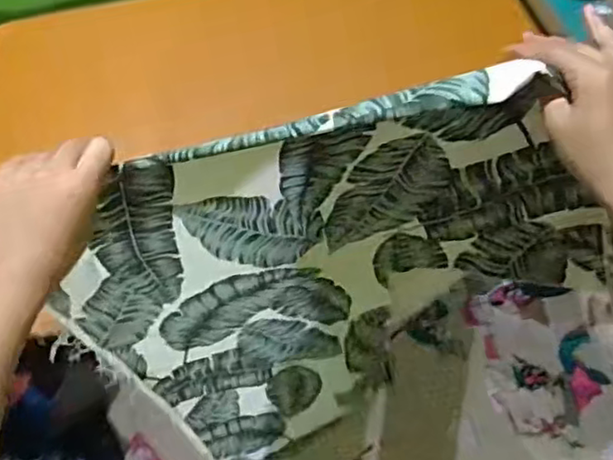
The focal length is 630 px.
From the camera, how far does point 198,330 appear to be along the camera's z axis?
0.67 m

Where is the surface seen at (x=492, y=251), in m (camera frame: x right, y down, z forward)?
(0.172, 0.021, 0.602)

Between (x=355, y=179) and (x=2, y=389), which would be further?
(x=355, y=179)

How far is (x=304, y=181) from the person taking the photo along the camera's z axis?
1.698 feet

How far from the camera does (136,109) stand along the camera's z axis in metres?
0.92

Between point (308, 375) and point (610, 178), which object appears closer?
point (610, 178)

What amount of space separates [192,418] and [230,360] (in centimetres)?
12.8

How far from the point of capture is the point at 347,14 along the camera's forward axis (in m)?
0.89

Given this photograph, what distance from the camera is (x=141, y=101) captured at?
920 millimetres

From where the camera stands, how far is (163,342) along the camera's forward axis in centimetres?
66.4

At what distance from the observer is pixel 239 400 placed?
81.4 cm

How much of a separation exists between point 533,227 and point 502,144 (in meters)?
0.10

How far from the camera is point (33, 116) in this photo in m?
0.84

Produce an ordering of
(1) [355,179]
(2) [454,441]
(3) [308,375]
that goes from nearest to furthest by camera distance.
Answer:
1. (1) [355,179]
2. (3) [308,375]
3. (2) [454,441]

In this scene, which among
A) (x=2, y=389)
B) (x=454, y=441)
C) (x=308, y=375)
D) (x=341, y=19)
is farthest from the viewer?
(x=454, y=441)

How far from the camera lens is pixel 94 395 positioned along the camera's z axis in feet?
4.00

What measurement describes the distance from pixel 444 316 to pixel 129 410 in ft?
2.24

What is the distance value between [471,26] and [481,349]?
2.417 feet

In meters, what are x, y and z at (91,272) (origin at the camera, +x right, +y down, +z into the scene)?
(-0.190, 0.038, 0.542)

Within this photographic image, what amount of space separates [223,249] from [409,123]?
0.654ft

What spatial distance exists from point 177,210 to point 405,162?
0.19 meters

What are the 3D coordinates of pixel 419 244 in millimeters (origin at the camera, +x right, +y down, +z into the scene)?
(105, 14, 604)

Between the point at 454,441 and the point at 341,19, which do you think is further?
the point at 454,441
